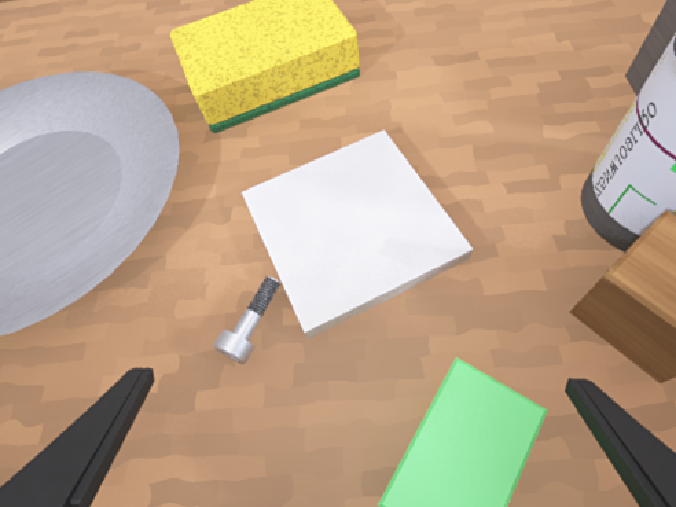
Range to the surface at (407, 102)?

0.252 m.

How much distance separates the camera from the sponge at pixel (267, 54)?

0.236 m.

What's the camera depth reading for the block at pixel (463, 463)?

0.130 m.

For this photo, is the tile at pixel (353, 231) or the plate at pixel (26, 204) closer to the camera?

The tile.

